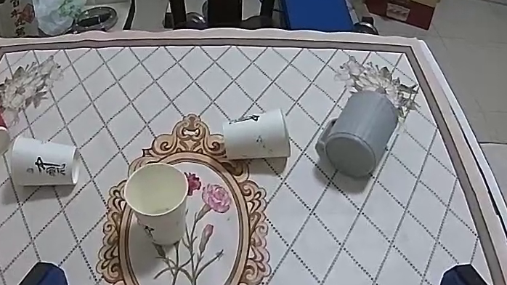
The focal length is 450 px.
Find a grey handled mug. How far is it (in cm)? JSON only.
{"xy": [354, 142], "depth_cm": 58.8}
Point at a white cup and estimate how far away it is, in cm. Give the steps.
Pixel: (156, 188)
Opposite edges: (153, 241), (157, 162)
Size in pixels = √((157 - 153)² + (241 - 162)²) = 79 px
True size ≈ 9.6 cm
Depth = focal length · true size / size in pixels = 450 · 9.6 / 79 = 54.7 cm
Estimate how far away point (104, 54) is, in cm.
81.2
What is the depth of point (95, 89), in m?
0.74
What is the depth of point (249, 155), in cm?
62.8
